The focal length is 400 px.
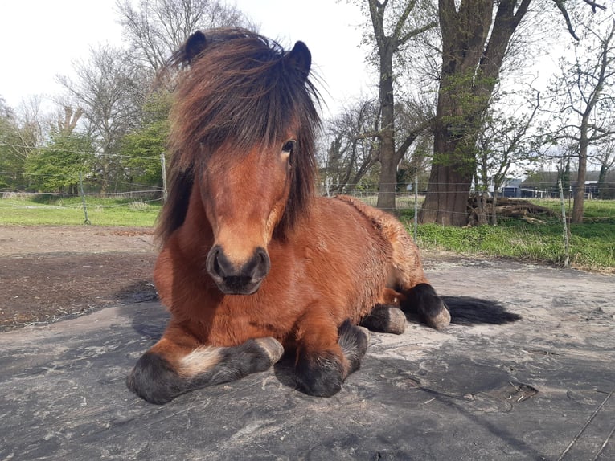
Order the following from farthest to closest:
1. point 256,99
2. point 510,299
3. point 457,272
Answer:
point 457,272 → point 510,299 → point 256,99

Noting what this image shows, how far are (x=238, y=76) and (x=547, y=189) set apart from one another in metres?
11.9

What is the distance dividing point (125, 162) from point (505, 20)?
1033 inches

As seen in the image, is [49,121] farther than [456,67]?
Yes

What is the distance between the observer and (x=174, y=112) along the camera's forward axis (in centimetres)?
251

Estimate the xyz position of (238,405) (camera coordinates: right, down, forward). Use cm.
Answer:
(-32, 81, 184)

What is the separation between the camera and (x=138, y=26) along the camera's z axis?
29736mm

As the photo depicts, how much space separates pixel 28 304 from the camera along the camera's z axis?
4.72m

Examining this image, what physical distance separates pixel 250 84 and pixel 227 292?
1.18 metres

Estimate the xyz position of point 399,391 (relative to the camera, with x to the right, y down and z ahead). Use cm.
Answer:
(46, 80, 198)

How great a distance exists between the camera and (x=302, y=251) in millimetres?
2680

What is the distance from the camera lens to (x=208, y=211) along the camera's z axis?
2074mm

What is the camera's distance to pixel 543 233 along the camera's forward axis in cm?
1163

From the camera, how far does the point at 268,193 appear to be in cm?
201

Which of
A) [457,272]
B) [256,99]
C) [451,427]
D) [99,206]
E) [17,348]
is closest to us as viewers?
[451,427]

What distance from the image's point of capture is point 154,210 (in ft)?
77.0

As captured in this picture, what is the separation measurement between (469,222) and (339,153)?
14055mm

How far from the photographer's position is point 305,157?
7.98 feet

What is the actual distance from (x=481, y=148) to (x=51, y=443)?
13.5 m

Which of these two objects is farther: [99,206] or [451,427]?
[99,206]

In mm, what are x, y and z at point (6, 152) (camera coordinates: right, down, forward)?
(-26739, -6881, 35190)

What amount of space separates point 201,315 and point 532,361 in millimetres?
2014
